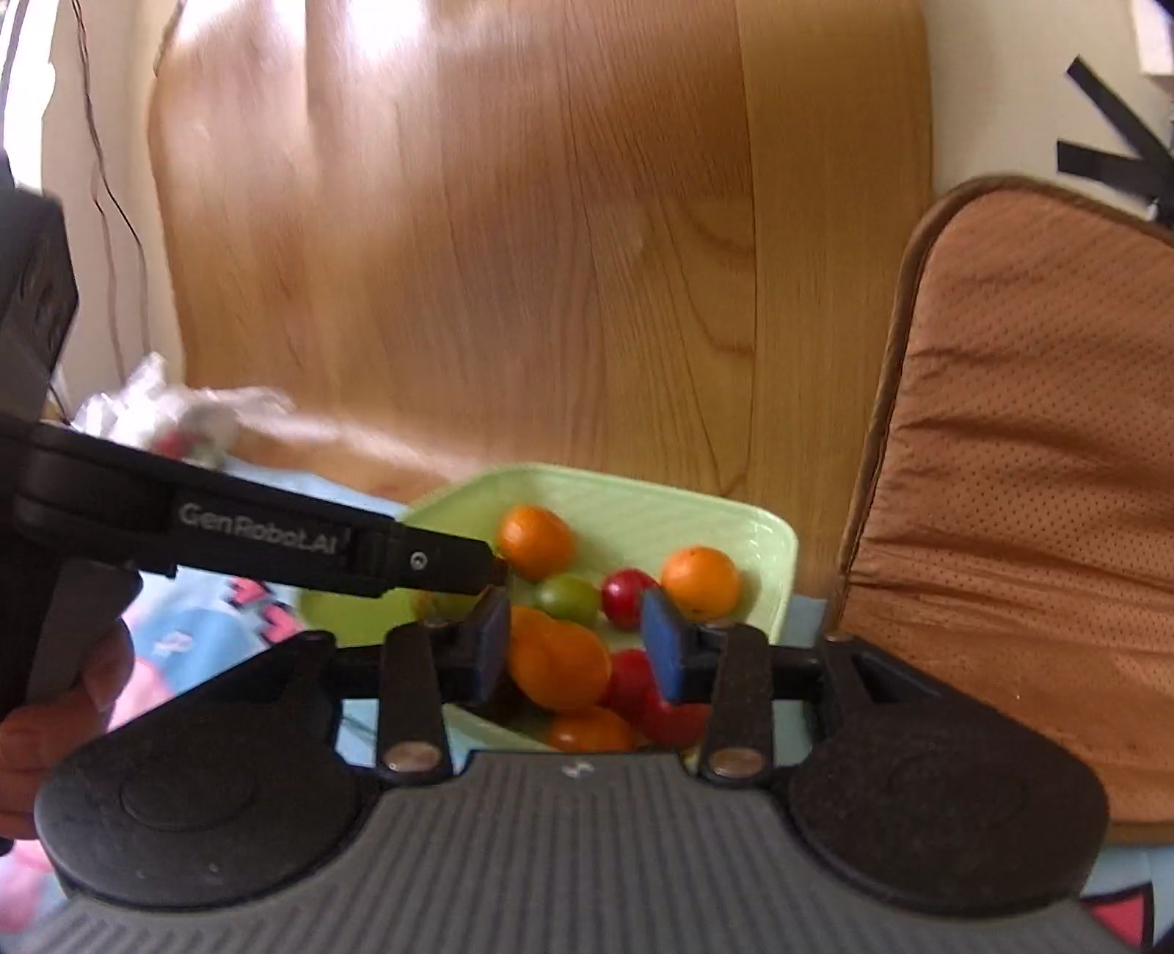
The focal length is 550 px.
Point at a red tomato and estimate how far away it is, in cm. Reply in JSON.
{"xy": [625, 584], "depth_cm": 24.1}
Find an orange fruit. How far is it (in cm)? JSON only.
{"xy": [698, 577], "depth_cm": 23.6}
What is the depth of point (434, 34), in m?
0.254
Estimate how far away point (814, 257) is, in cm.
23.8
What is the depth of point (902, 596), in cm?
24.7
